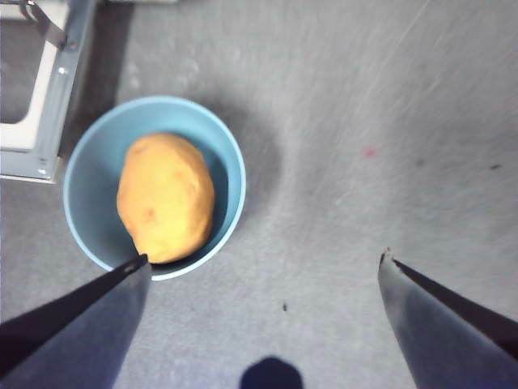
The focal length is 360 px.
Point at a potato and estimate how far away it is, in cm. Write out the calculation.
Location: (166, 197)
Edge pixels: (143, 136), (186, 256)
Apparent size = sqrt((186 - 143)^2 + (256 - 136)^2) = 127 px
Actual size ≈ 8.9 cm
Distance = focal length * actual size / apparent size = 360 * 8.9 / 127 = 25.2 cm
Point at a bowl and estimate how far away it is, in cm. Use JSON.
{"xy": [91, 189], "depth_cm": 26.1}
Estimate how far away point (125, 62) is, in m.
0.32
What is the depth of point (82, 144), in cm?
24.9
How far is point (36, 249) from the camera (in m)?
0.30
